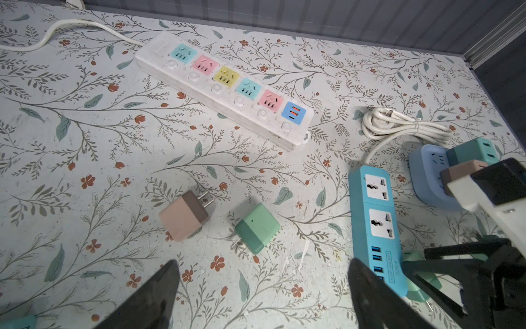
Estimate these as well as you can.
Prompt: Which way should the blue power strip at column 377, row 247 slide to get closer to the centre of the photo, left or right?
Response: Left.

Prompt: Assuming x increases rightward, does the blue power strip have a larger x-coordinate than the image's centre pixel?
Response: Yes.

